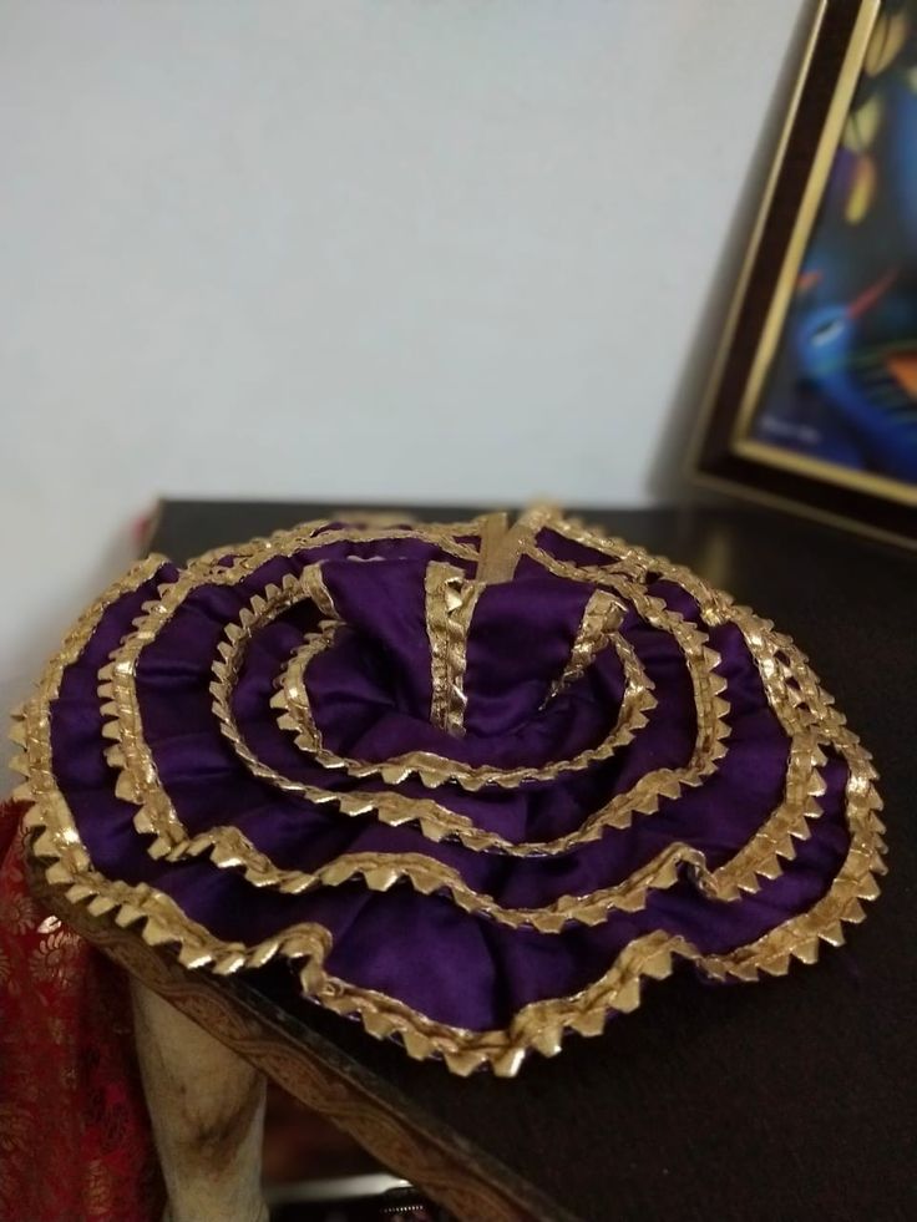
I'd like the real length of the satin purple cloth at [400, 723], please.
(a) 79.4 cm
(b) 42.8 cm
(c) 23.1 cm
c
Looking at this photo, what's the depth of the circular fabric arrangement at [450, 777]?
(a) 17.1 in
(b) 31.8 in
a
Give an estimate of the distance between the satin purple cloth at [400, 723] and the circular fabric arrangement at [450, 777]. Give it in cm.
2.8 cm
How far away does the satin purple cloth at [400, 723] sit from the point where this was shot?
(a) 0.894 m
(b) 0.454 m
b
